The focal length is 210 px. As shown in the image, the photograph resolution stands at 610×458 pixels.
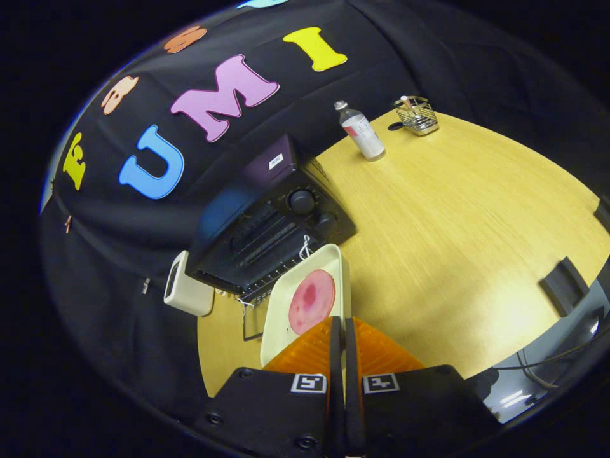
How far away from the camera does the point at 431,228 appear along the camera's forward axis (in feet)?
0.95

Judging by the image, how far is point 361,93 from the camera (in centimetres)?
68.3

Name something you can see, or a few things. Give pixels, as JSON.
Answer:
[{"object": "tray", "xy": [285, 305]}, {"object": "pink food slice", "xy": [311, 300]}, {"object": "oven", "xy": [265, 222]}]

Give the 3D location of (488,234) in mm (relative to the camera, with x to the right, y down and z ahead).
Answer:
(256, 6, 209)

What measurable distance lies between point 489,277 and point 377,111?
0.88 m

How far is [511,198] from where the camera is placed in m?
0.20

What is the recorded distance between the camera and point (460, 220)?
10.11 inches

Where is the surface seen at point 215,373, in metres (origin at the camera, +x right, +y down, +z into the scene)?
(-0.313, 0.500, 0.452)

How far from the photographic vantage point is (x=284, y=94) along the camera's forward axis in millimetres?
644

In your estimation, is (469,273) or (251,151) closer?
(469,273)

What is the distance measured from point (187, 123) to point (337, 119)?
2.023 ft

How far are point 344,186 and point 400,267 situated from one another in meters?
0.32

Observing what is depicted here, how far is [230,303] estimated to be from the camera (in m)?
0.55

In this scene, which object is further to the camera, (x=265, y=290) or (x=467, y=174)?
(x=265, y=290)

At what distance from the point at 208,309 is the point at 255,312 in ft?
0.90

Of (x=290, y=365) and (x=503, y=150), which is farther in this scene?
(x=503, y=150)

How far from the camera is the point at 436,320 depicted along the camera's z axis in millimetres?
204

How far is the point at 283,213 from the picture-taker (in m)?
0.32
